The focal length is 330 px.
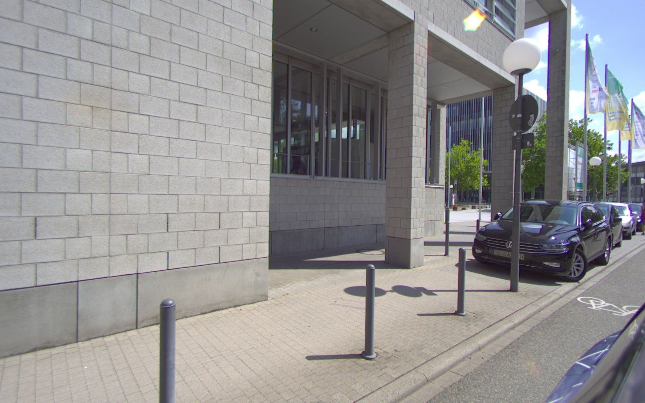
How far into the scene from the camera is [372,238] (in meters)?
9.83

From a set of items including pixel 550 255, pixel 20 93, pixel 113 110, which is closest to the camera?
pixel 20 93

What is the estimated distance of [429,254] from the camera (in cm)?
815

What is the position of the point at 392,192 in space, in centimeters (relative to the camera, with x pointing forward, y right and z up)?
(701, 157, 11)

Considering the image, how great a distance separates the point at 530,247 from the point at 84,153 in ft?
23.0

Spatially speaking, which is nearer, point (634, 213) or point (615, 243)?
point (615, 243)

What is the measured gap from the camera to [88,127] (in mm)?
3156

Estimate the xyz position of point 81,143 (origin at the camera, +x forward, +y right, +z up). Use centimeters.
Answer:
(313, -222, 49)

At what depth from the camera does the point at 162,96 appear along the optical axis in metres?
3.59

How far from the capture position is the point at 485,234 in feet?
23.3

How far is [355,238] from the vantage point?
9403mm

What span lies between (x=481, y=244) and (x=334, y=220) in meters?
3.55

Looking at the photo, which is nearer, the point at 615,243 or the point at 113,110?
the point at 113,110

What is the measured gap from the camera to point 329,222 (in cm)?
871

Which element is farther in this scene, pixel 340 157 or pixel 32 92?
pixel 340 157

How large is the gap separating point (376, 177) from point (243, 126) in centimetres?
644

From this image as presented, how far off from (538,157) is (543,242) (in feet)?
139

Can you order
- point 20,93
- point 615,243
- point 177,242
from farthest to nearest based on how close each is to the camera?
point 615,243, point 177,242, point 20,93

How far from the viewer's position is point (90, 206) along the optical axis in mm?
3189

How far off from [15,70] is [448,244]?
9769mm

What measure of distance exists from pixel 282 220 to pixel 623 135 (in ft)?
94.9

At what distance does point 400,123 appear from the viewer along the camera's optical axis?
6.87 meters

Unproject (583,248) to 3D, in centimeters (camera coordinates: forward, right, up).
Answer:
(651, 517, -95)
